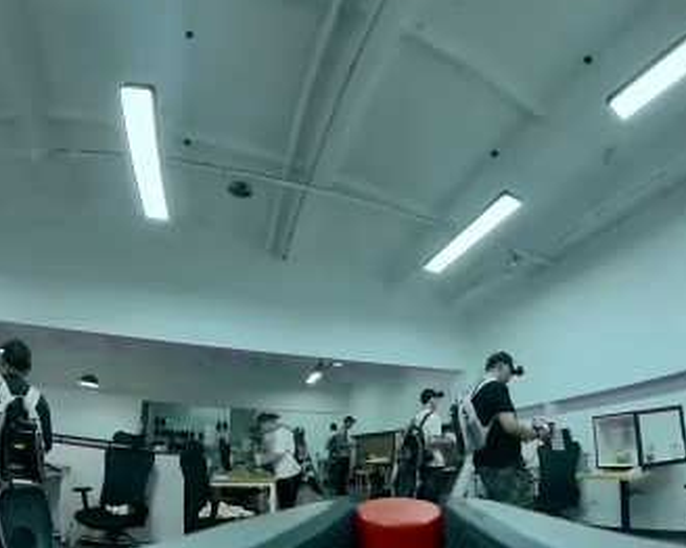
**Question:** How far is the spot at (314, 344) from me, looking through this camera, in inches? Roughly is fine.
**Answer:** Approximately 147 inches.

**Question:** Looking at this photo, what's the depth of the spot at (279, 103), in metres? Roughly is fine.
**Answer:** The depth is 2.55 metres.

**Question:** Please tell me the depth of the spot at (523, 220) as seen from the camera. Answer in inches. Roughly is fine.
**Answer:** 122 inches or so.

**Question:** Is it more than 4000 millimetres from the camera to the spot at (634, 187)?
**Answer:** No.

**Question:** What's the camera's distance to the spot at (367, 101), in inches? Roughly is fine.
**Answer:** I'd say 92 inches.

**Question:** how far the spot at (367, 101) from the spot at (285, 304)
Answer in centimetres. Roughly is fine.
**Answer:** That's roughly 241 centimetres.

